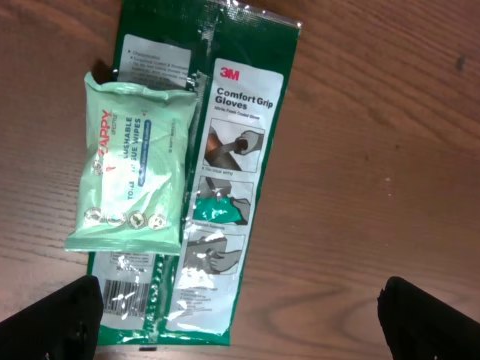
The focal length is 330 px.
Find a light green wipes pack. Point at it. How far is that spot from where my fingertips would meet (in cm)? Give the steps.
Where the fingertips would meet: pixel (236, 295), depth: about 9.5 cm
Light green wipes pack: pixel (139, 116), depth: about 22.5 cm
Ahead = object depth - fingertip depth = 22.5 - 9.5 = 13.0 cm
Right of the fingertips: about -6.8 cm
Down from the fingertips: about -7.8 cm
Straight-line distance = sqrt(ahead^2 + right^2 + down^2) = sqrt(13.0^2 + (-6.8)^2 + (-7.8)^2) = 16.6 cm
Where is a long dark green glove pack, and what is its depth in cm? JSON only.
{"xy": [210, 48], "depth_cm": 25.0}
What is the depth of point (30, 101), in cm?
23.4
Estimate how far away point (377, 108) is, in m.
0.318
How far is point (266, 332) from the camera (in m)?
0.342
